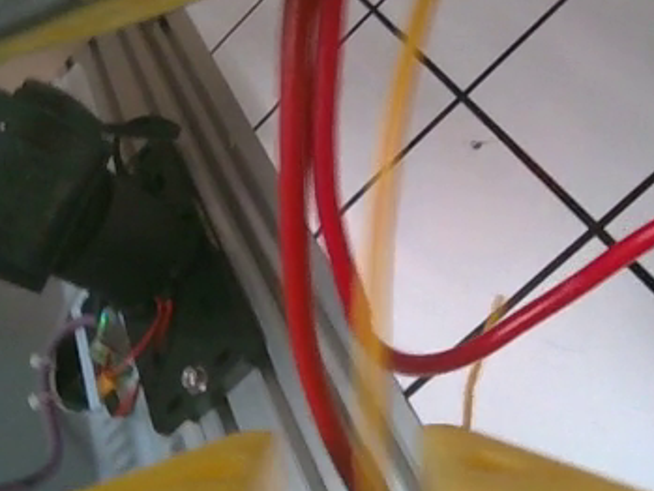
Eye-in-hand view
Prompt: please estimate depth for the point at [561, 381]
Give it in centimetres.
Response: I'd say 26.1 centimetres.

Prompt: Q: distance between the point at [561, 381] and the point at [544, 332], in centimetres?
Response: I'd say 1.9 centimetres.

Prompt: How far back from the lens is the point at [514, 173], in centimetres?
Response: I'd estimate 30.8 centimetres.

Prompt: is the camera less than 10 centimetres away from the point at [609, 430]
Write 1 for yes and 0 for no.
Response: 0

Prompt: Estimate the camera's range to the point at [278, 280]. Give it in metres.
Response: It's about 0.370 metres away.

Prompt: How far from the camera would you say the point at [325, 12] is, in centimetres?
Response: Maybe 7.1 centimetres.

